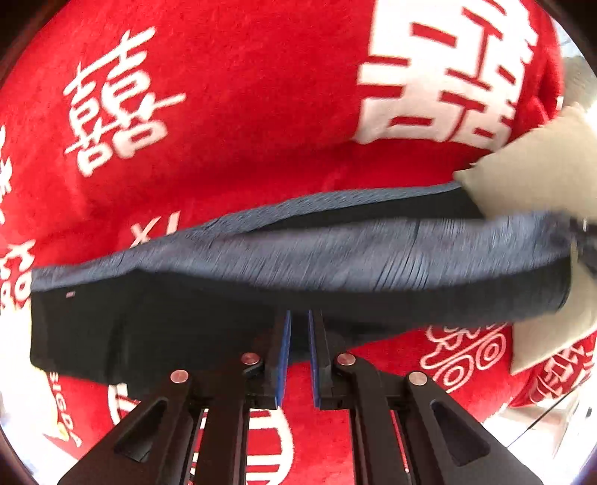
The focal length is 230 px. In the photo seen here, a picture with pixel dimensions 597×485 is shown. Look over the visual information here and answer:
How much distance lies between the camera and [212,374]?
7.3 cm

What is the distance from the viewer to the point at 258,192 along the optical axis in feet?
0.925

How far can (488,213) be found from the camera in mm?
278

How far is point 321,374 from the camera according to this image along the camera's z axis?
7.2 cm

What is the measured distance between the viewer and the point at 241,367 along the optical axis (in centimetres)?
7.5

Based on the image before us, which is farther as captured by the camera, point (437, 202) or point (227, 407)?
point (437, 202)

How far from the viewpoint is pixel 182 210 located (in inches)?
10.80

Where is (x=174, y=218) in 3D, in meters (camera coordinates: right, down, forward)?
(-0.168, -0.047, 0.274)

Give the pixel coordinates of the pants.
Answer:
(335, 284)

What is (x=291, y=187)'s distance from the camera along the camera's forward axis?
28.4cm

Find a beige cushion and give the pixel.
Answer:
(541, 179)

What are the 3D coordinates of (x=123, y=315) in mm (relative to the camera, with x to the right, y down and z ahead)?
(-228, 79, 225)

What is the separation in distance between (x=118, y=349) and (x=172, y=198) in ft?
0.700

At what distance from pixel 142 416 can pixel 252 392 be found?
0.040m

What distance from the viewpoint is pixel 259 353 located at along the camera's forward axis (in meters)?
0.086

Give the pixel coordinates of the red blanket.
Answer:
(243, 112)

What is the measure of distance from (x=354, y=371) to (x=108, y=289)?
1.089 ft

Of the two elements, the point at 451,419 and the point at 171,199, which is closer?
the point at 451,419

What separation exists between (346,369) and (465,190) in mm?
370
